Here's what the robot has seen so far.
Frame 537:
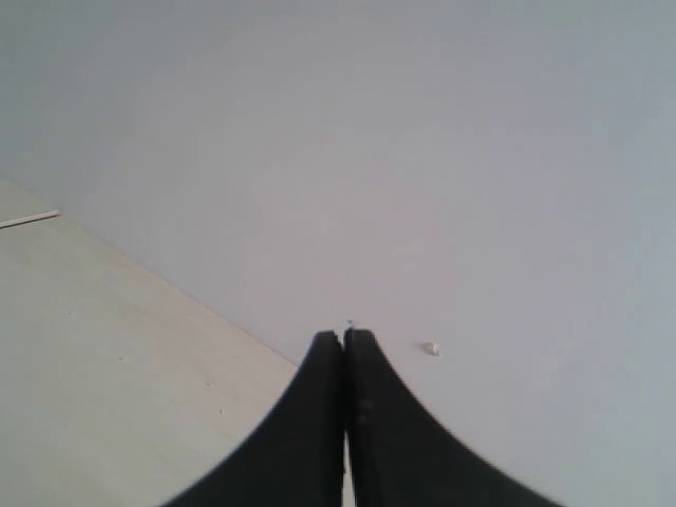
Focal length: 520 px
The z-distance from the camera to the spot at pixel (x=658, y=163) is 596 millimeters.
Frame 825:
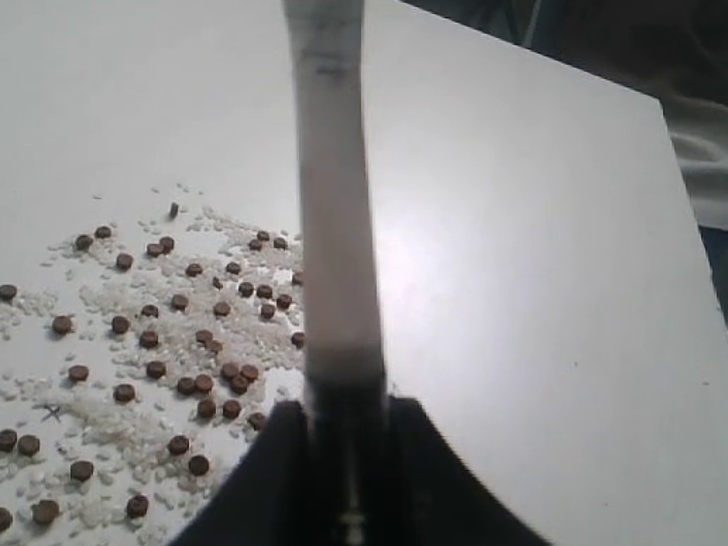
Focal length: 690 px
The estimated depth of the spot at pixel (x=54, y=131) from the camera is 394 millimeters.
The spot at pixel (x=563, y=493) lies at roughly 305 millimeters from the camera.
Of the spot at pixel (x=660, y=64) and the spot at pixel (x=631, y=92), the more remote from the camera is the spot at pixel (x=660, y=64).
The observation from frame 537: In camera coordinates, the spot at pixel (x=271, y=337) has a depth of 714 millimeters.
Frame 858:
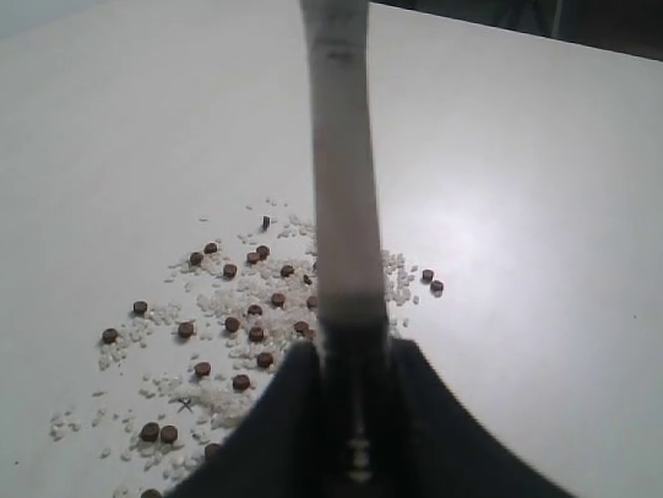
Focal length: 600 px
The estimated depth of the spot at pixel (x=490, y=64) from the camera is 691 millimeters.
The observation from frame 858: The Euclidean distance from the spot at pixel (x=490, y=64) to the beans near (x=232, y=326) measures 514 millimeters.
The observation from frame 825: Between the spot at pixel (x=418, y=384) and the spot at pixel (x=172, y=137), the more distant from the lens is the spot at pixel (x=172, y=137).
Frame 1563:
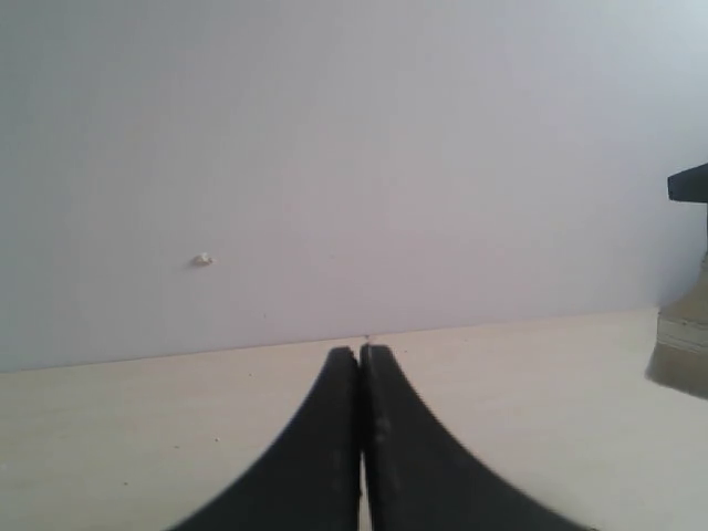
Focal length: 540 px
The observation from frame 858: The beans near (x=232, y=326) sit 311 millimeters from the camera.
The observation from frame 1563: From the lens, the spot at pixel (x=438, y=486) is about 67 millimeters away.
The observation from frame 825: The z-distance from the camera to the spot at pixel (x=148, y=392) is 274 millimeters.
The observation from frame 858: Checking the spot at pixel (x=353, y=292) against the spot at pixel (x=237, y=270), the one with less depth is the spot at pixel (x=353, y=292).
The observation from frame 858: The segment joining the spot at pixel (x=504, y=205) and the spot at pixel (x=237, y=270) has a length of 210 millimeters.
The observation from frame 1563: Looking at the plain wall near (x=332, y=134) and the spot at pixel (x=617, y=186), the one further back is the spot at pixel (x=617, y=186).
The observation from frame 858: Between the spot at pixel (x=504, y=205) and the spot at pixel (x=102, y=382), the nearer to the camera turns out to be the spot at pixel (x=102, y=382).
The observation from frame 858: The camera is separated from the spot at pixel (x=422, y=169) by 474 millimeters.
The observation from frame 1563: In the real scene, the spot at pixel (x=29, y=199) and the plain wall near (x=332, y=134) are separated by 346 millimeters, point to point.
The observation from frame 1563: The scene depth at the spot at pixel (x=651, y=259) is 963 millimeters.
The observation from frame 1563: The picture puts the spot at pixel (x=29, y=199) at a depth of 587 millimeters.
